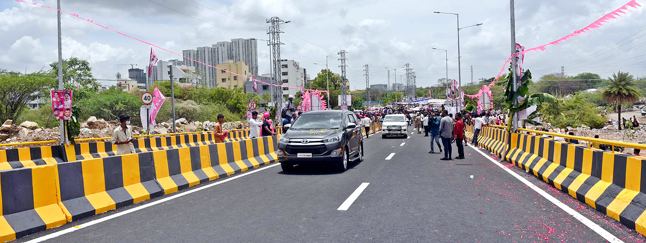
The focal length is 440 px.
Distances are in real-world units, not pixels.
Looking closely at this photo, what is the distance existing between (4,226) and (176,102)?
4481cm

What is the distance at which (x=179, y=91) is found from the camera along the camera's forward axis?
65.2m

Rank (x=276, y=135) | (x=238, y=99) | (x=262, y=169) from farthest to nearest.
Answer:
(x=238, y=99)
(x=276, y=135)
(x=262, y=169)

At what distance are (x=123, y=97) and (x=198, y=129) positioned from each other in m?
8.49

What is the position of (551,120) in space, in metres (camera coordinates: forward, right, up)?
(41.09, 21.53, 0.08)

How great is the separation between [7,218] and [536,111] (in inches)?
533

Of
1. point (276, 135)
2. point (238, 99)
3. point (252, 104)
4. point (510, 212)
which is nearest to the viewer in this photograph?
point (510, 212)

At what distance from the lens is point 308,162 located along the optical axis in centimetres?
1079

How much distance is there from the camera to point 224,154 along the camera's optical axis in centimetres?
1102

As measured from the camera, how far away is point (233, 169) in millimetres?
11062

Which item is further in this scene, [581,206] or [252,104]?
[252,104]

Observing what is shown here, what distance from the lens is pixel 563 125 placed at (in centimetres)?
4003

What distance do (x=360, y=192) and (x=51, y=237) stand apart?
4.79 metres

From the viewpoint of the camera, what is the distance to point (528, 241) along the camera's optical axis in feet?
15.7

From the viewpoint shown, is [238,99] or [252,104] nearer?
[252,104]

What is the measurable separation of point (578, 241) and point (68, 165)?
673 cm

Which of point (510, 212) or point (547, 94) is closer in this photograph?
point (510, 212)

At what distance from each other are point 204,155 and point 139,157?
7.35 feet

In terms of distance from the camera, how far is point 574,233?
16.7 feet

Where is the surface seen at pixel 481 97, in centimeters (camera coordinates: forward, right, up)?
(3275, 1190, 184)

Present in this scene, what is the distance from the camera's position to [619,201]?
5699 millimetres

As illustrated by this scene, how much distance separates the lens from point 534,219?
5.81m

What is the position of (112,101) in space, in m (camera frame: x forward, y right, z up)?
(37.91, -18.27, 1.75)
